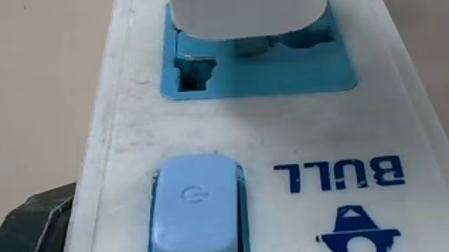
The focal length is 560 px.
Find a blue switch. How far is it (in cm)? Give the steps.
Location: (194, 237)
Edge pixels: (153, 215), (238, 215)
Apparent size = 238 - 153 = 85 px
Physical size ≈ 1.0 cm
Depth = focal length · physical size / apparent size = 560 · 1.0 / 85 = 6.6 cm
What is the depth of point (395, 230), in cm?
6.8
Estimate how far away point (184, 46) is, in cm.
9.7
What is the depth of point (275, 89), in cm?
8.7
